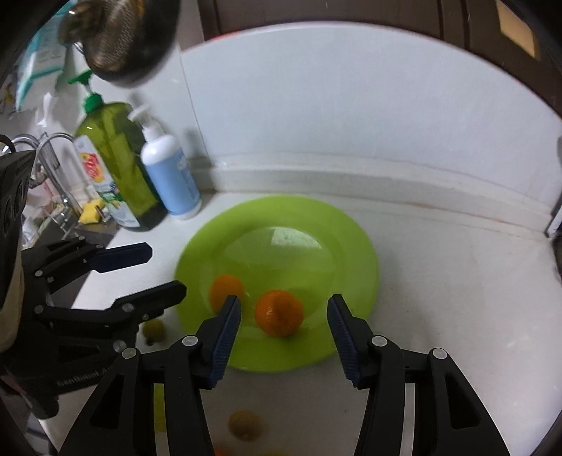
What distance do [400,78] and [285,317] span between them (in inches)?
11.32

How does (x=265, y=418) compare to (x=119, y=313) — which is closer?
(x=119, y=313)

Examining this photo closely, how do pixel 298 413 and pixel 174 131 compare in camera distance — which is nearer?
pixel 298 413

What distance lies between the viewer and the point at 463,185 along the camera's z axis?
23.7cm

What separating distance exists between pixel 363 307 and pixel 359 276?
3.6 centimetres

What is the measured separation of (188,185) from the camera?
28.7 cm

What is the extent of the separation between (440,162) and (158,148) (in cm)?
38.8

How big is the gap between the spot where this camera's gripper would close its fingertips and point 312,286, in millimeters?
90

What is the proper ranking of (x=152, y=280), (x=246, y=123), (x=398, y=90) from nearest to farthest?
(x=398, y=90)
(x=152, y=280)
(x=246, y=123)

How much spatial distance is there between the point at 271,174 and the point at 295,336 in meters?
0.23

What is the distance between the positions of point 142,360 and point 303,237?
0.22 m

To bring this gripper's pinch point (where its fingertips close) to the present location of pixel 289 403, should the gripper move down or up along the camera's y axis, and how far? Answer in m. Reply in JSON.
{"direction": "down", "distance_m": 0.100}

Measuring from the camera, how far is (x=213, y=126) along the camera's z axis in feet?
0.92

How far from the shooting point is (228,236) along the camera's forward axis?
268 mm

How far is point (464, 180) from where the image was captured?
9.25 inches

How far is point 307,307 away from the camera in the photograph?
19.9 centimetres

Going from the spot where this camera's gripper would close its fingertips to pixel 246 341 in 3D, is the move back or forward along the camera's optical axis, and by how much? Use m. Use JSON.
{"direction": "forward", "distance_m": 0.047}

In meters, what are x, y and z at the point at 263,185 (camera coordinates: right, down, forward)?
(-0.032, -0.088, 0.331)

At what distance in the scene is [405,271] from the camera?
0.22 meters

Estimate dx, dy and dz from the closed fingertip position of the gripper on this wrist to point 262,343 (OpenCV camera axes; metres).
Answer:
(-0.019, 0.053, 0.045)

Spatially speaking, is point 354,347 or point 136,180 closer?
point 354,347

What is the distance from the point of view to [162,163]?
0.24 meters

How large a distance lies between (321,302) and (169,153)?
25.7 centimetres

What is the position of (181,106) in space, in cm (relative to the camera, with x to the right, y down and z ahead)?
(-15.7, -20.7, 25.8)

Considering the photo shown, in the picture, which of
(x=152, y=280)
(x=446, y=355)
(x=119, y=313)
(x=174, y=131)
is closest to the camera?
(x=446, y=355)

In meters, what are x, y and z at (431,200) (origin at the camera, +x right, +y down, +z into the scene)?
(0.225, -0.062, 0.270)

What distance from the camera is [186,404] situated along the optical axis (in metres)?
0.04
